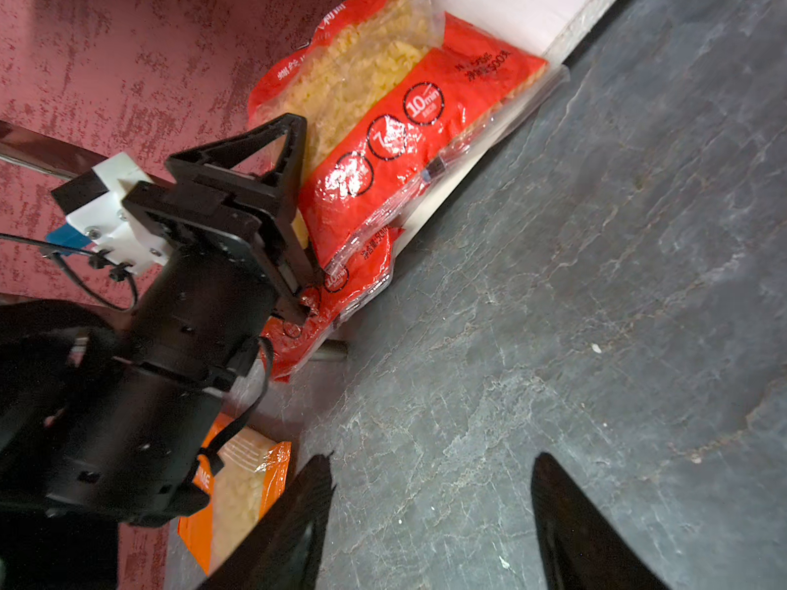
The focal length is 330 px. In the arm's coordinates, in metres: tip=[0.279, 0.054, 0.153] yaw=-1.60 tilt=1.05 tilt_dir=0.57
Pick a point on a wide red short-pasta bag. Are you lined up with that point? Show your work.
Wide red short-pasta bag: at (399, 83)
Spot straight below the gripper: (595, 440)
Offset right in the picture: about -0.036 m
Offset up in the picture: about 0.179 m
Picture right, in the arm's axes = (cos(yaw), sin(yaw)) = (cos(-1.60), sin(-1.60)) = (-0.029, -1.000)
Picture up, in the arm's axes = (-sin(yaw), cos(yaw)) = (1.000, -0.029)
Move = offset right * picture right + offset up * picture up = -0.036 * (-0.029, -1.000) + 0.179 * (1.000, -0.029) = (0.180, 0.031) m
New position = tip + move = (0.279, 0.054) + (0.180, 0.031) = (0.459, 0.085) m
Distance to move = sqrt(0.180^2 + 0.031^2) = 0.183 m
Lined up (within 0.02 m)? 0.183 >= 0.02, so no
